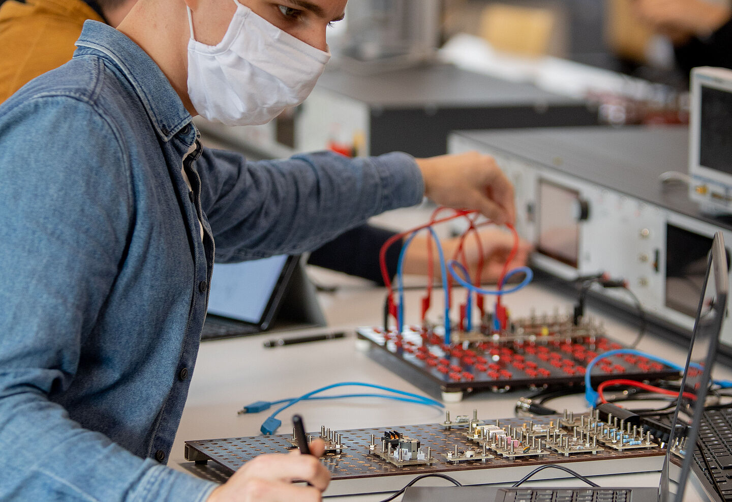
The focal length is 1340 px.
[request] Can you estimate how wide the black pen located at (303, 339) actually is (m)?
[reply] 0.01 m
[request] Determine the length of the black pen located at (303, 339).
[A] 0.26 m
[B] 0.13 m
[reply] [B]
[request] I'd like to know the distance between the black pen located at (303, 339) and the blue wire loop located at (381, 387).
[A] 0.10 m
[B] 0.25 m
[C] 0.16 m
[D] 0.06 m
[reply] [B]
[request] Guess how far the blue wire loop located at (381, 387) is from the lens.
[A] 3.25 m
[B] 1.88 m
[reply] [B]
